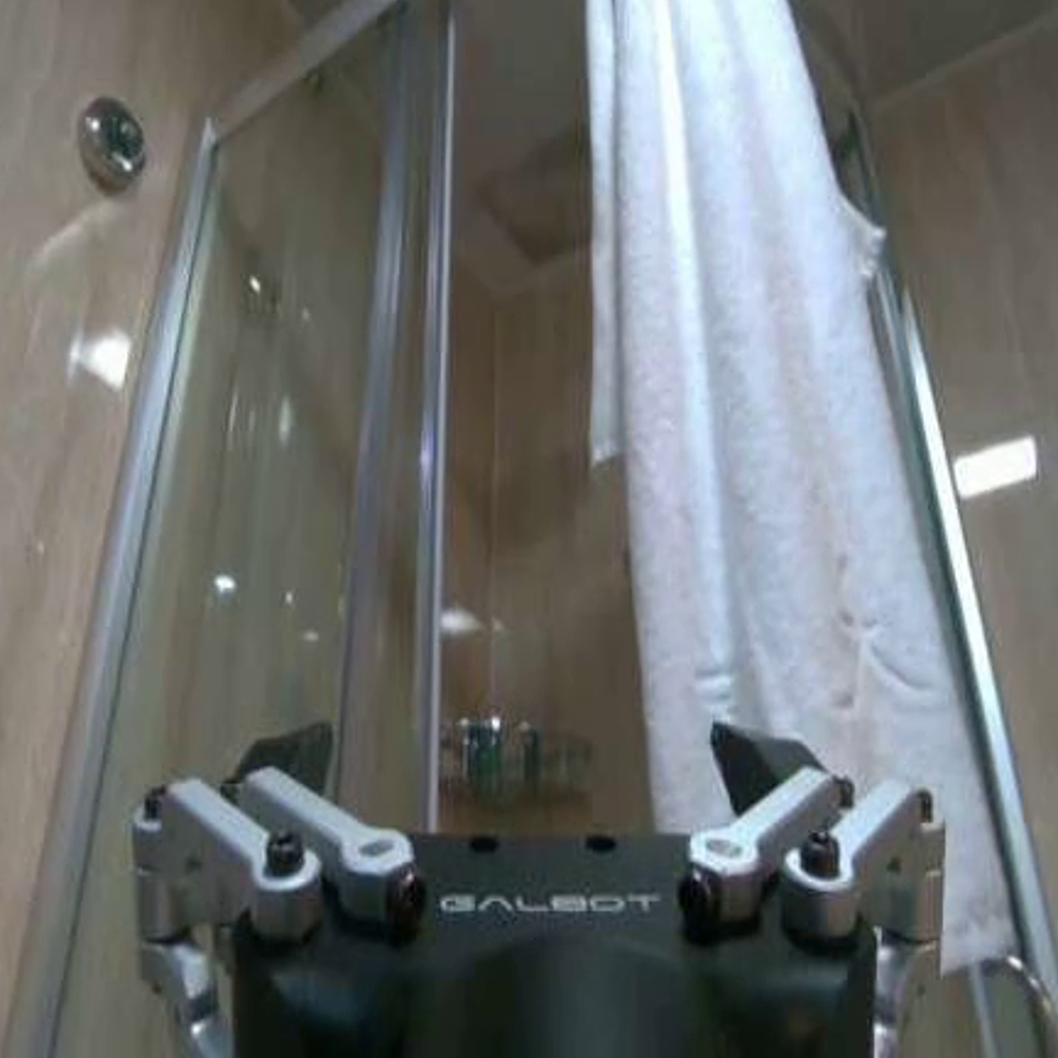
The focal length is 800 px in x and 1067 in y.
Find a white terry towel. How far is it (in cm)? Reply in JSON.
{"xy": [782, 586], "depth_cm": 54.8}
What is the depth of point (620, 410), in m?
0.736
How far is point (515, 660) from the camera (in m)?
1.616
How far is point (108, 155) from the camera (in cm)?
103.5
